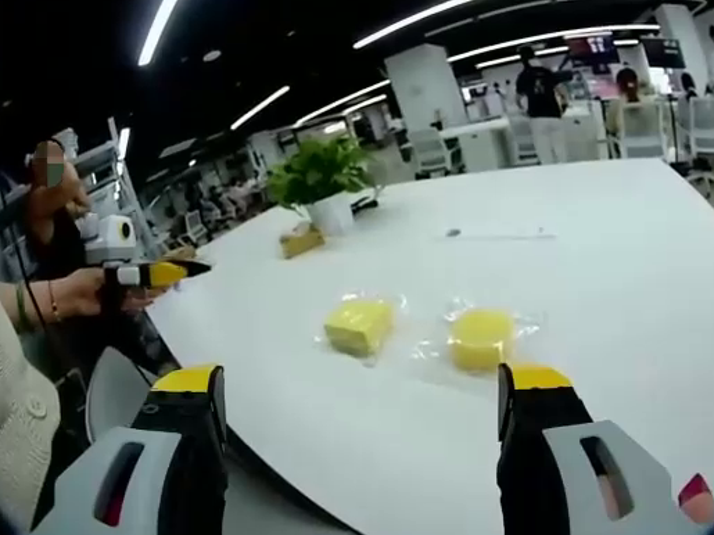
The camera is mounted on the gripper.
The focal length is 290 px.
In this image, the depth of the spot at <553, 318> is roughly 32 centimetres.
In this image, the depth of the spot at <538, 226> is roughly 54 centimetres.
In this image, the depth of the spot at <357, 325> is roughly 41 centimetres.
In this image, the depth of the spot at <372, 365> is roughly 38 centimetres.
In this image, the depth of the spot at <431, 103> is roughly 483 centimetres.
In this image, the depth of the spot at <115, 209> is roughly 178 centimetres.
